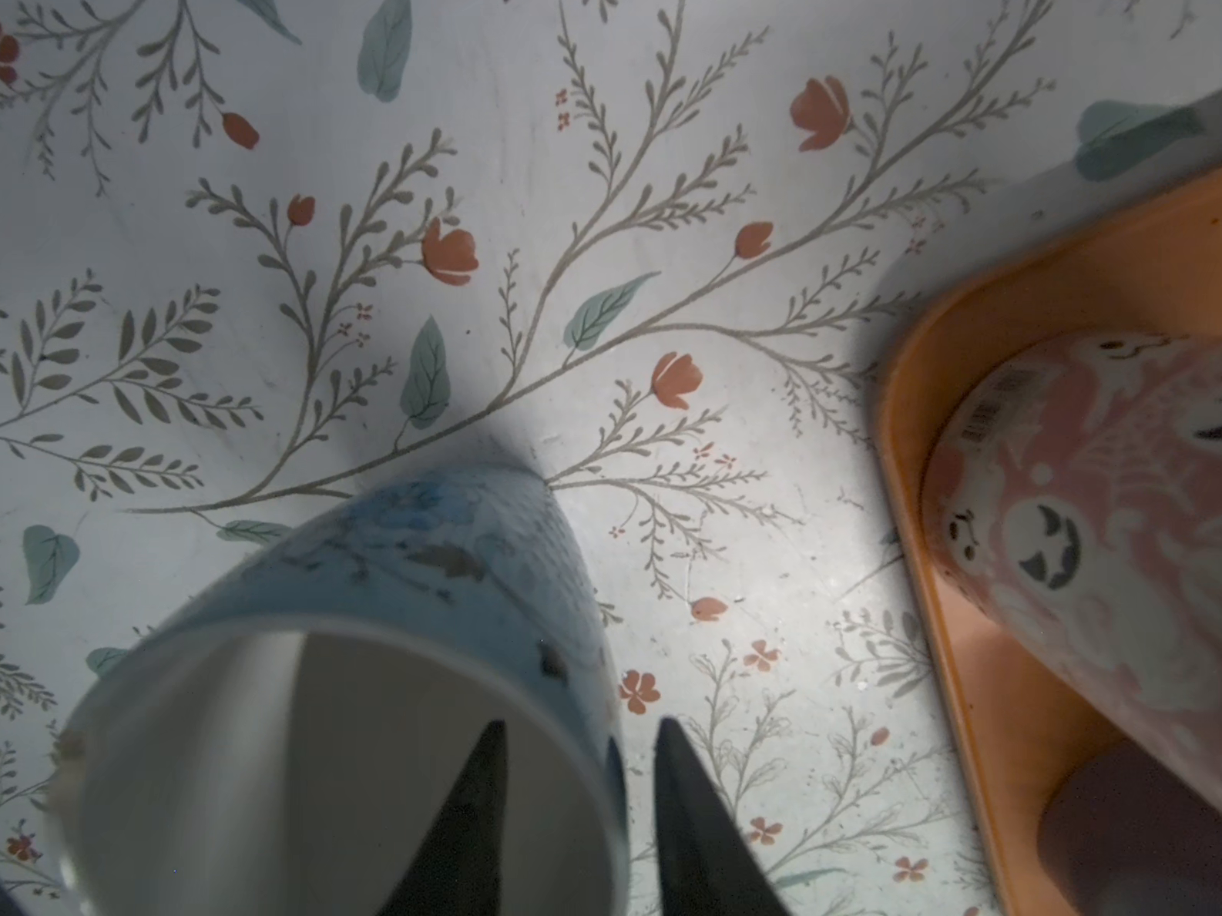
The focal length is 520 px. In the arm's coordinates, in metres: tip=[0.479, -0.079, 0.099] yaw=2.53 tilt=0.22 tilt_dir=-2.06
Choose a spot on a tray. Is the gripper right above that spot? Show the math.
Tray: pixel (1176, 285)
Spot straight below the gripper: (585, 553)
Gap right in the picture ≈ 0.160 m
Gap up in the picture ≈ 0.078 m
Picture right, in the arm's axes = (cos(yaw), sin(yaw)) = (cos(2.53), sin(2.53)) = (-0.819, 0.574)
Picture up, in the arm's axes = (-sin(yaw), cos(yaw)) = (-0.574, -0.819)
Move = gap right × picture right + gap up × picture up = 0.160 × (-0.819, 0.574) + 0.078 × (-0.574, -0.819) = (-0.176, 0.028) m
New position = tip + move = (0.479, -0.079) + (-0.176, 0.028) = (0.303, -0.051) m
Distance to move = √((-0.176)² + 0.028²) = 0.178 m
Lined up (within 0.02 m)? 0.178 ≥ 0.02, so no
